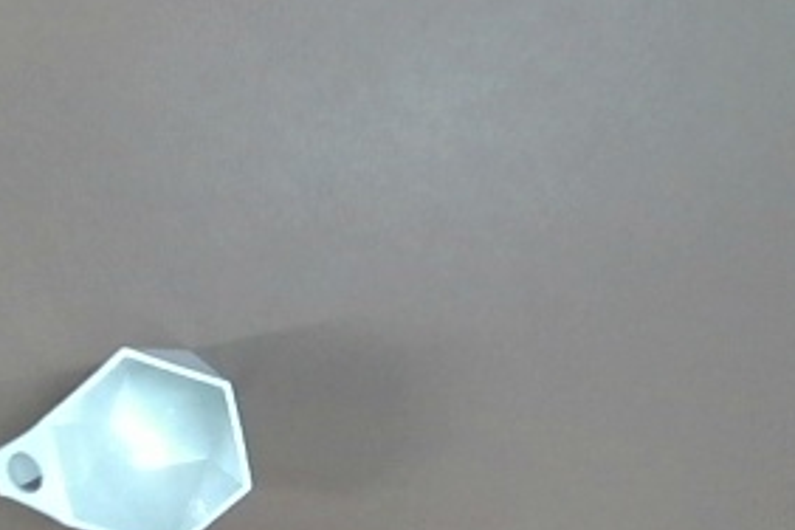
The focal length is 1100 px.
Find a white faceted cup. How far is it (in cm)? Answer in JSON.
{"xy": [136, 463], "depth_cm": 51.9}
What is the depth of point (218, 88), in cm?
51.4
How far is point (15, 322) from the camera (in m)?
0.530
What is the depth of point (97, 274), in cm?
52.7
